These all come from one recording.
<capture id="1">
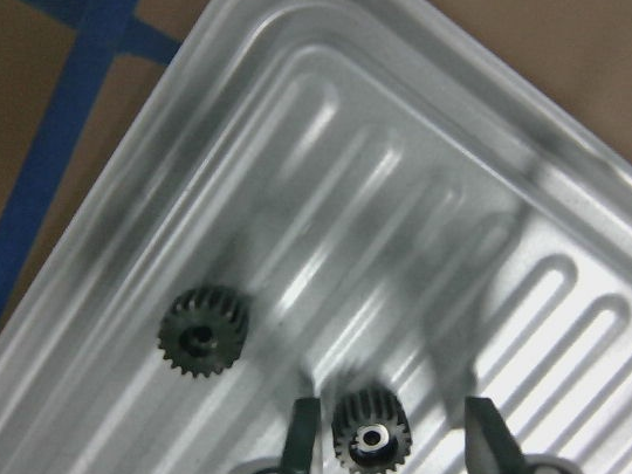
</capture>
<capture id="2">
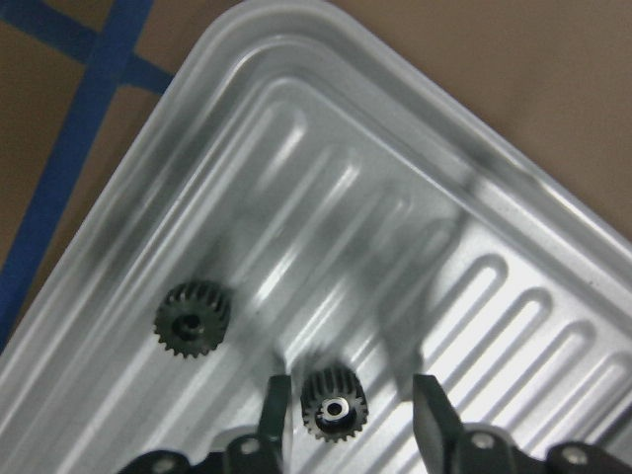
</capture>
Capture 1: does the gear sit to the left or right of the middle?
left
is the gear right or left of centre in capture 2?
left
